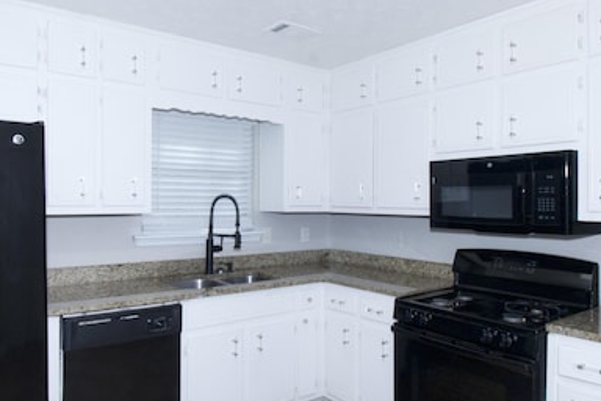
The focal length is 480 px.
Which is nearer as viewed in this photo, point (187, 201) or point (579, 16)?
point (579, 16)

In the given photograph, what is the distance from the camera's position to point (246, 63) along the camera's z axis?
135 inches

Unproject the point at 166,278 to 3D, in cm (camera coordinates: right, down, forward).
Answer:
(-95, 55, 332)

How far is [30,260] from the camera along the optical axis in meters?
2.10

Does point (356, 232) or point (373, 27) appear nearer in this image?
point (373, 27)

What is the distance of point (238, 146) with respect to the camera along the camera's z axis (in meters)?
3.88

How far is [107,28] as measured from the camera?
9.13 feet

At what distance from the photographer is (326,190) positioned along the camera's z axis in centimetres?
394

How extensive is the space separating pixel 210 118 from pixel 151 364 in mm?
1877

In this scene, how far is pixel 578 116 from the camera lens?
8.18ft

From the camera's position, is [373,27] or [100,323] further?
[373,27]

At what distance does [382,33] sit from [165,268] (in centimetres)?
216

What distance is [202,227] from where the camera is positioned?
11.9 feet

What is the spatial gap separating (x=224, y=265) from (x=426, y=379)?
65.6 inches

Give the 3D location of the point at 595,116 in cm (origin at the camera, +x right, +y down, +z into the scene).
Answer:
(143, -41, 244)

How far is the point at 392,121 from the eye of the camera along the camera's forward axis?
134 inches

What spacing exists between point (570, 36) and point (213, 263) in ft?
8.58

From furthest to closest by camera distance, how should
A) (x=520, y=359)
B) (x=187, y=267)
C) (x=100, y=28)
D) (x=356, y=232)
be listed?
(x=356, y=232) > (x=187, y=267) > (x=100, y=28) > (x=520, y=359)

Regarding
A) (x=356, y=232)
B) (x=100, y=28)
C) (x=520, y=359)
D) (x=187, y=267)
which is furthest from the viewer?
(x=356, y=232)

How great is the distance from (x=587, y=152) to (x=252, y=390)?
237cm

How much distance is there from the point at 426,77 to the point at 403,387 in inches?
76.5

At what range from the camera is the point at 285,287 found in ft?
10.7

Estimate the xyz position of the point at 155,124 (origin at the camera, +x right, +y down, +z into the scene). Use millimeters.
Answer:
(-1042, -542, 3375)
